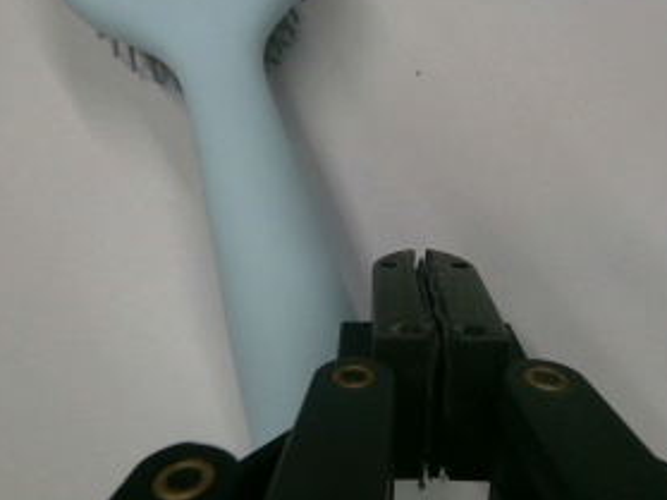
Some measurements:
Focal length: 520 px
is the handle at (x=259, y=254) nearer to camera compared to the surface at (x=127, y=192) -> Yes.
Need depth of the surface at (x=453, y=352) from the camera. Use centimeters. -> ~7.1 cm.
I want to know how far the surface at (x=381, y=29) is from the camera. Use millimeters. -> ~169 mm.
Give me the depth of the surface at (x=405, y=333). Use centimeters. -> ~7.3 cm.
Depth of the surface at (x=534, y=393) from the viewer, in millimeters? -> ~63 mm.
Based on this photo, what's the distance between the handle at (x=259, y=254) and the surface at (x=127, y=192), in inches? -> ~2.0 in.
